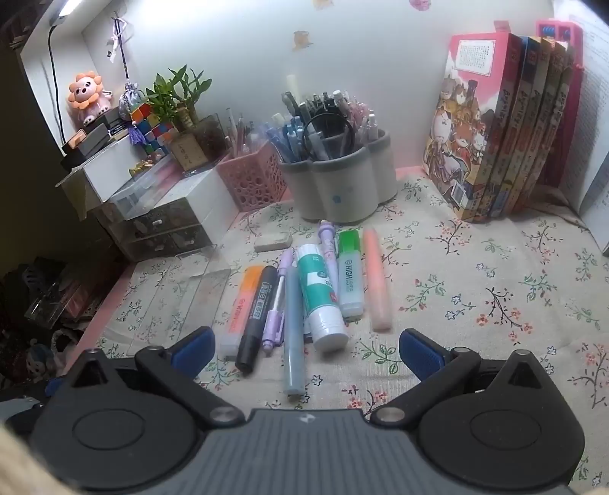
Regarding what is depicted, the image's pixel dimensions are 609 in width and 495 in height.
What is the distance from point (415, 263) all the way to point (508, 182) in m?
0.147

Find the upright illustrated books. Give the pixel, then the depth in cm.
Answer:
[495, 126], 21.2 cm

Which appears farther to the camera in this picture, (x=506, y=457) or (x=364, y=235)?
(x=364, y=235)

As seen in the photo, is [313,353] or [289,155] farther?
[289,155]

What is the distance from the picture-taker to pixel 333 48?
1.058 ft

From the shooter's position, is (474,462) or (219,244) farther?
(219,244)

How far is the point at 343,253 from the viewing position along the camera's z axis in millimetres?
303

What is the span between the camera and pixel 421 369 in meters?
0.104

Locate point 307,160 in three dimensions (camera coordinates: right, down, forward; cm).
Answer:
(0.1, -12.3, 32.2)

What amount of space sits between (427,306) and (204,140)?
15.31 inches

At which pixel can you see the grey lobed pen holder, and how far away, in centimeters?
(339,187), 32.1 centimeters

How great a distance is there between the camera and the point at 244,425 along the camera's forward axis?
52 mm

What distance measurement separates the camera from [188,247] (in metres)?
0.430

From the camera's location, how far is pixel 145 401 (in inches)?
2.03

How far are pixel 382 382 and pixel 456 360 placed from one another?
13.4 cm

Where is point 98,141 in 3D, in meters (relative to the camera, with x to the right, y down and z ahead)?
(-0.339, -0.201, 0.336)

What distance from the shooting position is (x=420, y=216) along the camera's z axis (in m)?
0.328

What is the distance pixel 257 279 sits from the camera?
320 millimetres

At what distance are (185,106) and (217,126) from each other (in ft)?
0.222
